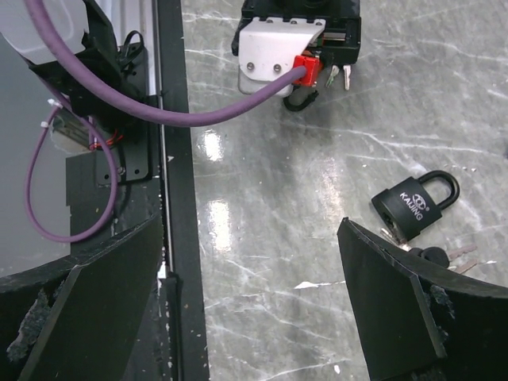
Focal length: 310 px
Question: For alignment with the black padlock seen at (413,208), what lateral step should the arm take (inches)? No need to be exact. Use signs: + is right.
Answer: 6

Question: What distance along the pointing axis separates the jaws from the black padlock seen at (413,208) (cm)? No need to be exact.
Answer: 11

